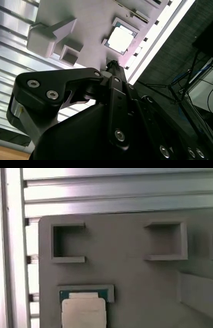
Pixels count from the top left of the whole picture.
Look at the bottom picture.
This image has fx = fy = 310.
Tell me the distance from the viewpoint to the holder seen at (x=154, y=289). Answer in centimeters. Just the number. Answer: 31.7
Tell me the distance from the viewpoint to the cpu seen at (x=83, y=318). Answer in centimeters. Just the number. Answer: 29.7
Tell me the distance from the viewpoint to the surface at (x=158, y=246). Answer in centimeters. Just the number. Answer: 31.8
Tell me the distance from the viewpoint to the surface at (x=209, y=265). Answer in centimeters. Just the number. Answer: 32.2
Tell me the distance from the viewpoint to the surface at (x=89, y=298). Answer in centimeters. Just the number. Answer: 29.8
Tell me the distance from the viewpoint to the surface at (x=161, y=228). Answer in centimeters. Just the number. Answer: 31.6
